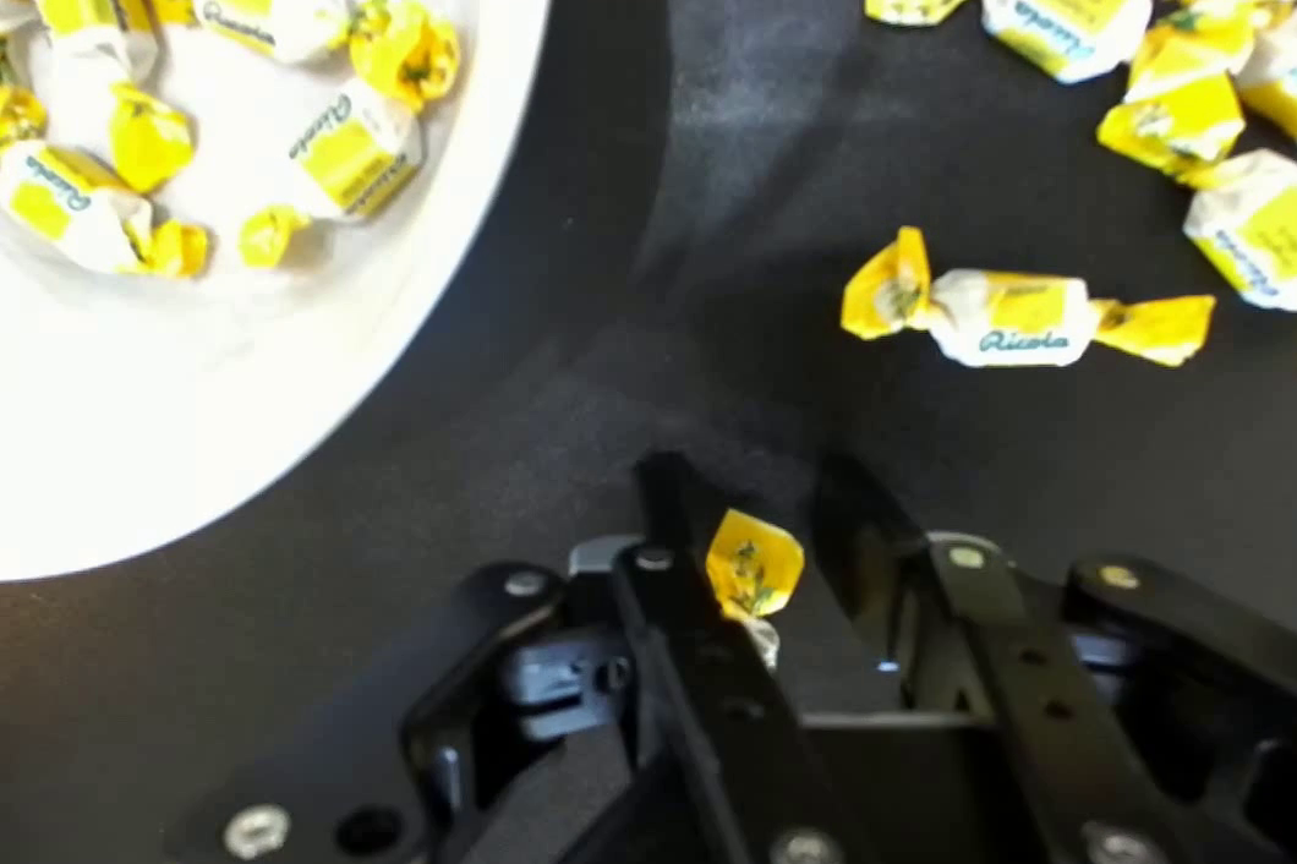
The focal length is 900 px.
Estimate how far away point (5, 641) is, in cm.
21.2
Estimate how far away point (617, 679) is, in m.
0.09
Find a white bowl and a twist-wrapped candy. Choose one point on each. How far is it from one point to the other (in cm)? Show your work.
White bowl: at (56, 408), depth: about 14.8 cm
Twist-wrapped candy: at (67, 200), depth: about 15.9 cm
Gap in the image plane: about 3.7 cm
Depth gap = 15.9 - 14.8 = 1.1 cm
Straight-line distance = sqrt(gap in the image plane^2 + depth gap^2) = sqrt(3.7^2 + 1.1^2) = 3.9 cm
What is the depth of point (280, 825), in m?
0.08
